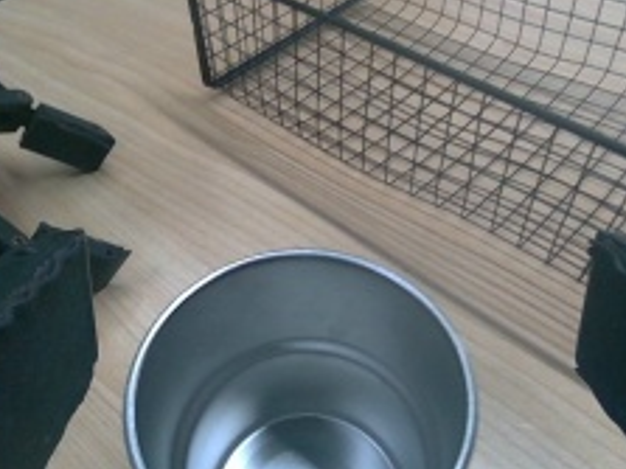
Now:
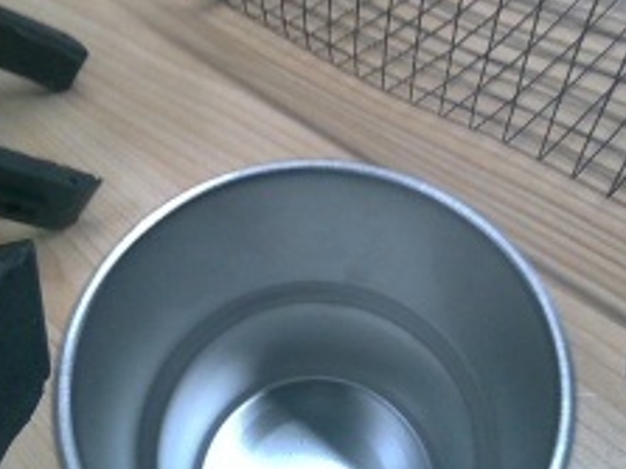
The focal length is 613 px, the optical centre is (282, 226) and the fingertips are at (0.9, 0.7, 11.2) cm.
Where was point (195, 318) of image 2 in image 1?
[216, 364]
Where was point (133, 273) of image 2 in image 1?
[171, 332]
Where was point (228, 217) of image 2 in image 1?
[241, 290]
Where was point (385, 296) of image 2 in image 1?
[357, 347]
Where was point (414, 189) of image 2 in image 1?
[373, 271]
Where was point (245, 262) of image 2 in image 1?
[254, 323]
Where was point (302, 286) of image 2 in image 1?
[296, 341]
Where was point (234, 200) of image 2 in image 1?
[245, 278]
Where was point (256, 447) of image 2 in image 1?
out of view
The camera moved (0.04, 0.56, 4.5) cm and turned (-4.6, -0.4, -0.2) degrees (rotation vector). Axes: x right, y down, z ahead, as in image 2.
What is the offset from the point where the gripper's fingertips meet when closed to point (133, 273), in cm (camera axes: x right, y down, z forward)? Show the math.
Match in image 1: (171, 332)
Lens distortion: small
Without the rotation = (171, 332) rotated by (4.6, 0.4, 0.2) degrees = (176, 281)
Parallax in x = 176 − 133 = 43 px
Pixels from centre = 176 − 282 = -106 px
Depth = (focal length × move right − pixels from centre × move ahead) ÷ parallax = (613 × 0.04 − (-106) × 4.5) ÷ 43 = (24.52 − (-477)) ÷ 43 = 501.52 ÷ 43 = 11.7 cm
Right of the camera = (x − centre x) × depth ÷ focal length = (133 − 282) × 11.7 ÷ 613 = -2.8 cm
Down from the camera = (y − centre y) × depth ÷ focal length = (273 − 226) × 11.7 ÷ 613 = 0.9 cm
From the fingertips = (right, down, depth) − fingertips = (-2.8, 0.9, 11.7) − (0.9, 0.7, 11.2) = (-3.7, 0.2, 0.5) cm
Between the fingers? maybe
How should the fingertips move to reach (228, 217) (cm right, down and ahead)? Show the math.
Match in image 1: (241, 290)
Lens distortion: small
Without the rotation = (241, 290) rotated by (4.6, 0.4, 0.2) degrees = (245, 240)
Parallax in y = 240 − 217 = 23 px
Pixels from centre = 240 − 226 = 14 px
Depth = (focal length × move down − pixels from centre × move ahead) ÷ parallax = (613 × 0.56 − 14 × 4.5) ÷ 23 = (343.28 − 63) ÷ 23 = 280.28 ÷ 23 = 12.2 cm
Right of the camera = (x − centre x) × depth ÷ focal length = (228 − 282) × 12.2 ÷ 613 = -1.1 cm
Down from the camera = (y − centre y) × depth ÷ focal length = (217 − 226) × 12.2 ÷ 613 = -0.2 cm
From the fingertips = (right, down, depth) − fingertips = (-1.1, -0.2, 12.2) − (0.9, 0.7, 11.2) = (-2.0, -0.9, 1.0) cm
Between the fingers? maybe
